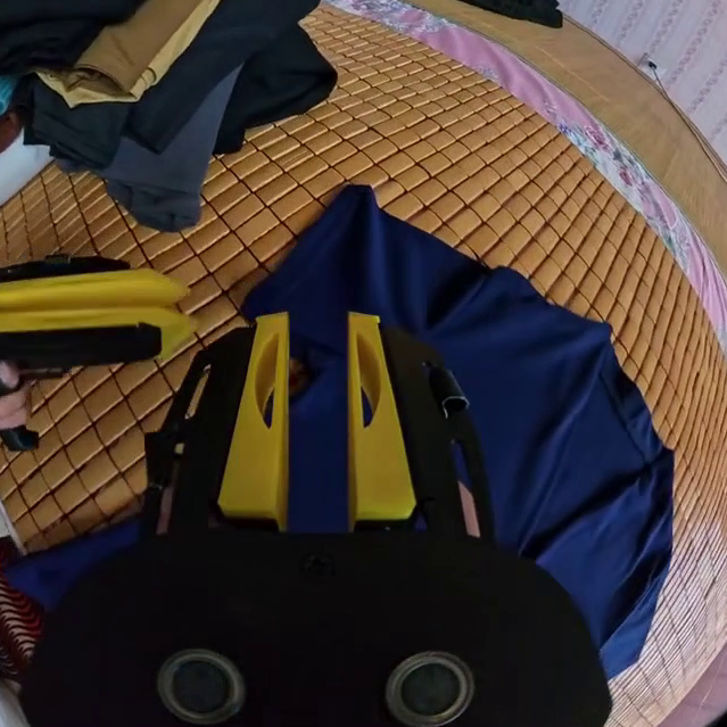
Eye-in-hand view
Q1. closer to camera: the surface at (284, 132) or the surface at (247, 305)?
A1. the surface at (247, 305)

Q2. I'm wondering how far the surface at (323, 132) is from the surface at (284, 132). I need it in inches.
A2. roughly 2 in

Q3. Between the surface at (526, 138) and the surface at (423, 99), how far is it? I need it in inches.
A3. roughly 6 in

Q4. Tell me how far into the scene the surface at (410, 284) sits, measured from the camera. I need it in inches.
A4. roughly 11 in

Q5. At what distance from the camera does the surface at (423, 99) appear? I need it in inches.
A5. roughly 14 in

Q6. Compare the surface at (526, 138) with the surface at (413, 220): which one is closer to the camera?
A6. the surface at (413, 220)

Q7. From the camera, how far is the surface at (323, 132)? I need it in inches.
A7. roughly 12 in

